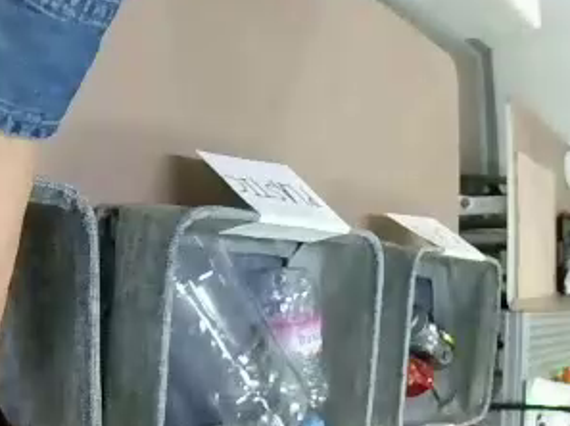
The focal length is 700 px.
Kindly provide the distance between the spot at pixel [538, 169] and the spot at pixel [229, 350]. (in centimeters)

150.4

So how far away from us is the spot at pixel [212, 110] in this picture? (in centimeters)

62.8

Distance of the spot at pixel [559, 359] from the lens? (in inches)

78.7

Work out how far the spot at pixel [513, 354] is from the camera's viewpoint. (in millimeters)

1728

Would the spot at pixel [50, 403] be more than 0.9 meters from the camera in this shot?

nope

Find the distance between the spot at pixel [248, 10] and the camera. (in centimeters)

68.3

